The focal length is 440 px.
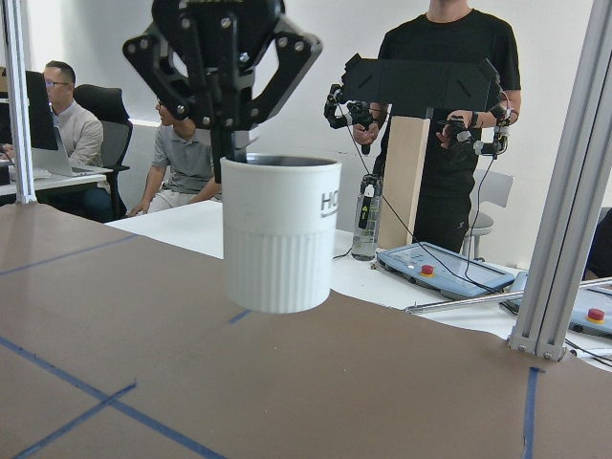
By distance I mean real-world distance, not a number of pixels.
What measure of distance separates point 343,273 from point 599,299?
0.60 m

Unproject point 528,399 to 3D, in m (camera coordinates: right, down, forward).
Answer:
(0.262, 0.203, 0.520)

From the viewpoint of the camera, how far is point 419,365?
572mm

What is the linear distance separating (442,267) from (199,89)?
923 millimetres

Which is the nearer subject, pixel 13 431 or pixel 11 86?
pixel 13 431

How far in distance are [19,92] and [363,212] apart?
888 millimetres

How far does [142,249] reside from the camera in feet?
2.97

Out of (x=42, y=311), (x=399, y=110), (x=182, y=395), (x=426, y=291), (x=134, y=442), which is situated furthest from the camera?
(x=399, y=110)

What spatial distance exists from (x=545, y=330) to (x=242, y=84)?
20.46 inches

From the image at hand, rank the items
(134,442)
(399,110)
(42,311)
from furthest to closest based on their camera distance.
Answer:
1. (399,110)
2. (42,311)
3. (134,442)

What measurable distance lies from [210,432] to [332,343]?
22.3 centimetres

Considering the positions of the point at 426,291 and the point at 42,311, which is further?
the point at 426,291

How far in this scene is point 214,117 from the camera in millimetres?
343

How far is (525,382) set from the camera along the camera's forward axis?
1.810 feet

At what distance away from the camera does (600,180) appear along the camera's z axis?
53.7cm

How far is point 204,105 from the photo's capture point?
34.1 centimetres

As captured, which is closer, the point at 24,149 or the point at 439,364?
the point at 439,364

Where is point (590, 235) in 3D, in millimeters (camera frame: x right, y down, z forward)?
(358, 10, 554)

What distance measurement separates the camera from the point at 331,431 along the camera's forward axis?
44.5cm

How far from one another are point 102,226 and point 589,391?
0.98m

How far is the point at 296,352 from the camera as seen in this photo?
0.58m

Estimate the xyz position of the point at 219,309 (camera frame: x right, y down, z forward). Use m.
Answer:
(-0.134, 0.126, 0.680)

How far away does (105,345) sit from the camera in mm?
563
